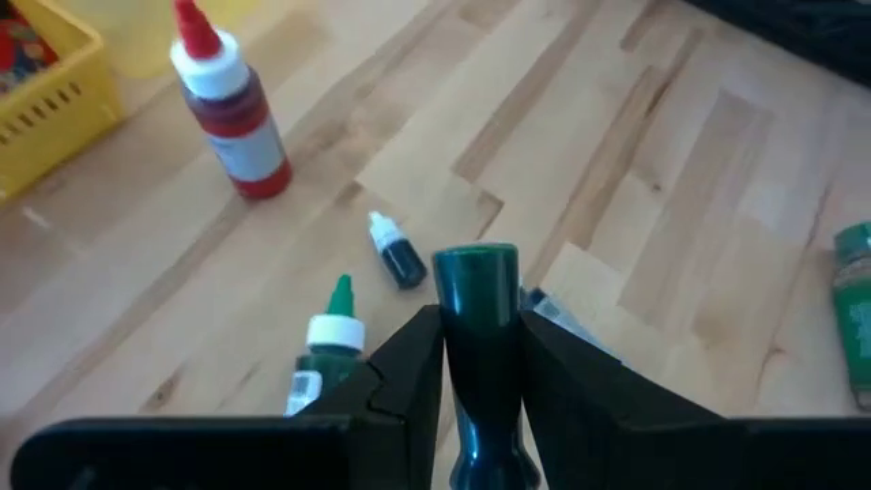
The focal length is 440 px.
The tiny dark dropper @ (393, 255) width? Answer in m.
0.018 m.
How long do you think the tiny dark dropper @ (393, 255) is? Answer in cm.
5.2 cm.
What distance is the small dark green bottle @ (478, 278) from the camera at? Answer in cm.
9.4 cm.
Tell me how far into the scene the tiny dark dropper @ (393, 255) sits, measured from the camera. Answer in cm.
24.0 cm.
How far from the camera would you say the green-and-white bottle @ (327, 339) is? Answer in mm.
203 mm.
